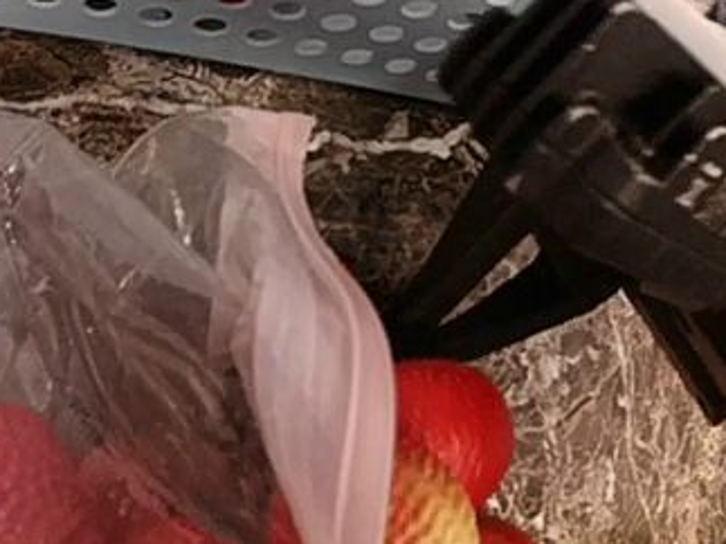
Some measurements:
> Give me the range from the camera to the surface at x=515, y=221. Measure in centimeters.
Roughly 17.2 cm.
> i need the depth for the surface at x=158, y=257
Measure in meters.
0.174 m.
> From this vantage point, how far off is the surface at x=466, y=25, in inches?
The surface at x=466, y=25 sits about 7.8 in away.
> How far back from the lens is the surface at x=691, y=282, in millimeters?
Close to 96 mm.
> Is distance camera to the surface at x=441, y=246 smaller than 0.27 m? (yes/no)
yes
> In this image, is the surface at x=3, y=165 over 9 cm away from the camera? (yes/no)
yes
